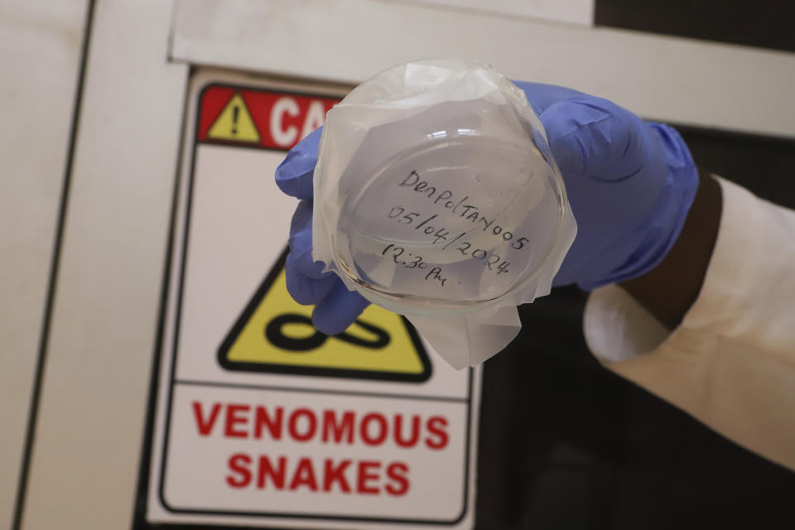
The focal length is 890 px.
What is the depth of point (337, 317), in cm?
38.2
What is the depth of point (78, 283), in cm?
46.6
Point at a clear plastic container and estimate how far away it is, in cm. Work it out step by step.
Pixel: (440, 191)
Endpoints: (345, 99), (544, 293)
Size in the image = √((544 - 345)² + (293 - 99)²) = 278 px
Real size ≈ 9.0 cm
Depth = focal length × real size / size in the image = 890 × 9.0 / 278 = 28.8 cm
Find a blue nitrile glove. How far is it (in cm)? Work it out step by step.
Pixel: (597, 181)
Endpoints: (292, 248), (696, 171)
Size in the image = √((696 - 292)² + (248 - 171)²) = 411 px
Real size ≈ 17.5 cm
Depth = focal length × real size / size in the image = 890 × 17.5 / 411 = 37.9 cm
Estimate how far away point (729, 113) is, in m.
0.542
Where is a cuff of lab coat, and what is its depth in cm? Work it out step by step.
Pixel: (712, 302)
Endpoints: (595, 354), (773, 206)
Size in the image = √((773 - 595)² + (354 - 206)²) = 231 px
Real size ≈ 11.5 cm
Depth = focal length × real size / size in the image = 890 × 11.5 / 231 = 44.3 cm
